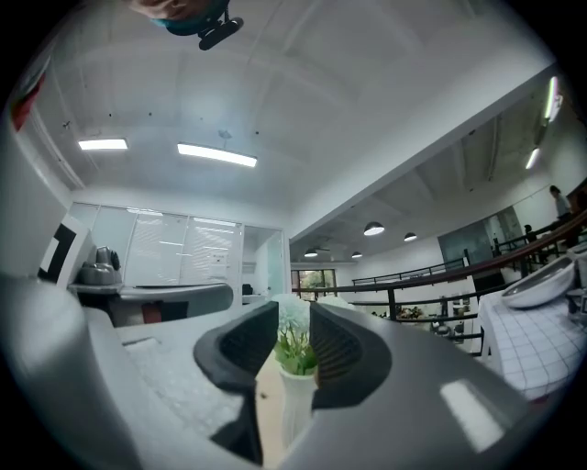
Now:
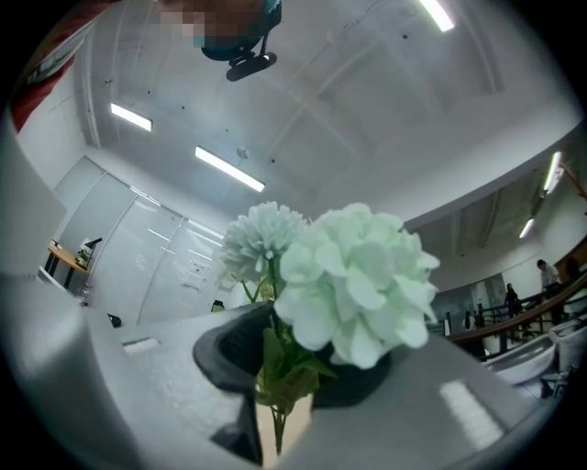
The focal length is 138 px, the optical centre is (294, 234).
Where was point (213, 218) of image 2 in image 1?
[216, 207]
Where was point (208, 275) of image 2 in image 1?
[230, 262]
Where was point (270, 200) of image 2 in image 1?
[266, 174]
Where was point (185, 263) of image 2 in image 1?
[205, 260]
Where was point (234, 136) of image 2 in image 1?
[210, 121]
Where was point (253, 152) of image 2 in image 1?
[235, 130]
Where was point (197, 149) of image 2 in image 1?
[179, 146]
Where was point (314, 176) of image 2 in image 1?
[303, 137]
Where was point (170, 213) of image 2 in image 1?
[174, 217]
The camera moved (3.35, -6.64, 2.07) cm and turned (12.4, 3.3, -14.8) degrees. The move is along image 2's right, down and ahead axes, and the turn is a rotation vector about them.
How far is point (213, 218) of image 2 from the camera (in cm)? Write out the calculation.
Match in image 1: (216, 207)
Lens distortion: too large to triangulate
Depth by eye ~ 278.0 cm
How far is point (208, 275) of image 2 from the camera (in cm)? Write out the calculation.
Match in image 1: (230, 262)
Lens distortion: too large to triangulate
Depth by eye ~ 228.6 cm
